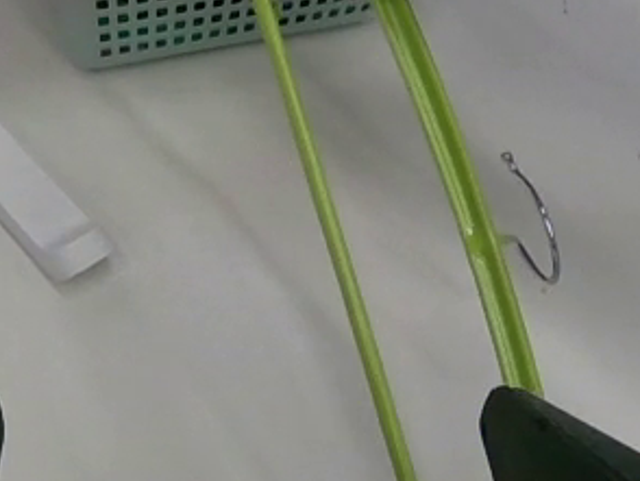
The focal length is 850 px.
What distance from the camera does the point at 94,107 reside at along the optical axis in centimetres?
47.0

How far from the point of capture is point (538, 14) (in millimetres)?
556

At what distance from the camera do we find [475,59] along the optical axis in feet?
1.720

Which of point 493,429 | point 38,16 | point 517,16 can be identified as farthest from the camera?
point 517,16

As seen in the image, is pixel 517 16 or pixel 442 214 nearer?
pixel 442 214

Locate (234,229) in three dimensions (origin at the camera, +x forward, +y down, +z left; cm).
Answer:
(43.0, -0.5, 4.4)

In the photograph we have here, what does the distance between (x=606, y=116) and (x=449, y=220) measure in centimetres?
12.9

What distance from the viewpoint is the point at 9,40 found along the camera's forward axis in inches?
19.52

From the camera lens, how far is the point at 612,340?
0.414 meters

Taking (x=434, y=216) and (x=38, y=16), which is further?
(x=38, y=16)

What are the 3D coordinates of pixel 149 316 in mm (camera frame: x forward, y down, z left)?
(395, 36, 81)

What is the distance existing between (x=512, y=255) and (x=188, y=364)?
0.571 feet

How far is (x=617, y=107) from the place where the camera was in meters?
0.511

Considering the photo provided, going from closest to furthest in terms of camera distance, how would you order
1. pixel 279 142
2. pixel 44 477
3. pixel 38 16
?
pixel 44 477
pixel 279 142
pixel 38 16

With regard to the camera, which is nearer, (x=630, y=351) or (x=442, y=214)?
(x=630, y=351)

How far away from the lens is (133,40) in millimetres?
457

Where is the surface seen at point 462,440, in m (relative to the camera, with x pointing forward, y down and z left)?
(0.374, 0.089, -0.062)

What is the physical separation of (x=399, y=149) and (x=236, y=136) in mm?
90

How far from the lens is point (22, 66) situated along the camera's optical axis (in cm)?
48.5

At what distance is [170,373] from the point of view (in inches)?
14.89

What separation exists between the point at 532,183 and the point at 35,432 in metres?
0.285

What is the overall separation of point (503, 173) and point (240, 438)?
0.691 ft

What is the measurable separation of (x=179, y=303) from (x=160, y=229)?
1.78 inches
